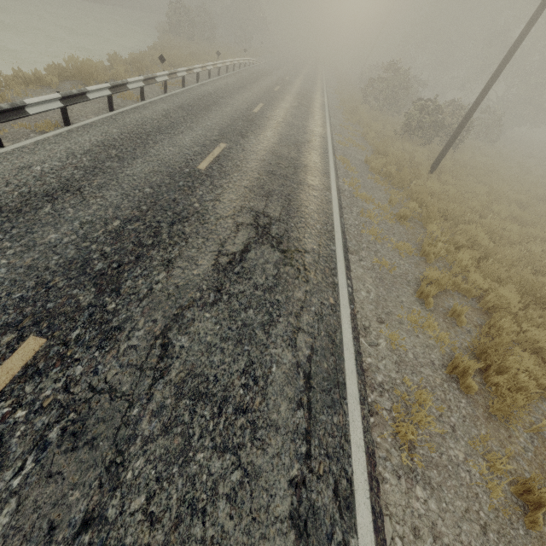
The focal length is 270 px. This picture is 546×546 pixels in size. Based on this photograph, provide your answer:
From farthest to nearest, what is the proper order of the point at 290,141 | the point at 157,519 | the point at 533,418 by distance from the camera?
the point at 290,141 → the point at 533,418 → the point at 157,519

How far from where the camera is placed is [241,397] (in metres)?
3.02

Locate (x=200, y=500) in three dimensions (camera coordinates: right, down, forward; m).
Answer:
(-0.61, 1.93, 2.31)

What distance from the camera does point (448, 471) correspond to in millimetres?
3205

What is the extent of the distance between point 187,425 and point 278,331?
5.29 ft

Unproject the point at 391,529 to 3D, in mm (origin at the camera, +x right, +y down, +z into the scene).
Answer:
(1139, 2471, 2631)

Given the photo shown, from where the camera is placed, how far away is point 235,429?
2.78 metres

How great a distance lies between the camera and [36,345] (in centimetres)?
286

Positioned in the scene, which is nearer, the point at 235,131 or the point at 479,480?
the point at 479,480

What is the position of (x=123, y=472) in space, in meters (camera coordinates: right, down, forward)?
(-1.26, 1.68, 2.30)

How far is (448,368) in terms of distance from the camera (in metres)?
4.21

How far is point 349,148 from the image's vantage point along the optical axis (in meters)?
12.8

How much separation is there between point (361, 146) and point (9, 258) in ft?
44.9

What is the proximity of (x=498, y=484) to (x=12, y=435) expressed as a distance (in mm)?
5083

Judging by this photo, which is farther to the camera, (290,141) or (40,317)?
(290,141)

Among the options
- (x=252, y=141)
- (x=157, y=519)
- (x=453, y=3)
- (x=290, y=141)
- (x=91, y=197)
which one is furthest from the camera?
(x=453, y=3)

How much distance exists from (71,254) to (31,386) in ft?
6.36

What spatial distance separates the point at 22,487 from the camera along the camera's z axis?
2092mm

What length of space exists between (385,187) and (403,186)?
719 millimetres

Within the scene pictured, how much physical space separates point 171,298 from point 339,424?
2.62 m

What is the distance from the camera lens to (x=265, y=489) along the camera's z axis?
8.17 ft

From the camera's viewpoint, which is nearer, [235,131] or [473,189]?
[235,131]

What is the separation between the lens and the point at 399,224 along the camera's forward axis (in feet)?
25.8
